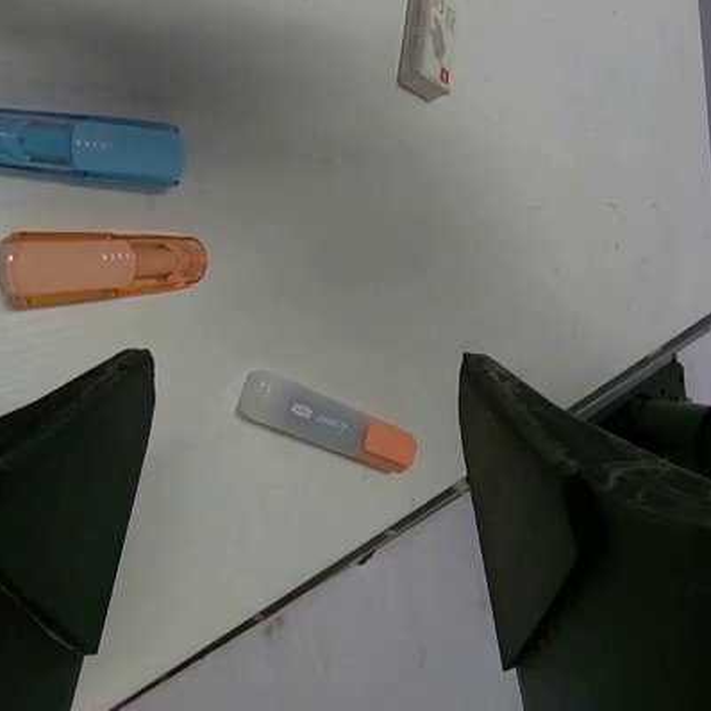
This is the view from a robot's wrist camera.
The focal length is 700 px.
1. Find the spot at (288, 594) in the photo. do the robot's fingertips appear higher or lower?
The robot's fingertips are higher in the photo.
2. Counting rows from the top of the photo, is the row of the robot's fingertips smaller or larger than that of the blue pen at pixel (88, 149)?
The row number is larger for the robot's fingertips.
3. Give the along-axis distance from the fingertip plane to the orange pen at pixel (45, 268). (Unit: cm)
Estimated 8.5 cm.
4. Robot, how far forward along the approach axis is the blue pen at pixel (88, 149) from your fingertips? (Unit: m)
I'd say 0.127 m.
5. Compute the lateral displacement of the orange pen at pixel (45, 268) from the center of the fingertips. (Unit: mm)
98 mm left, roughly.
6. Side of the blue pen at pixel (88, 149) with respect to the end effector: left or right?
left
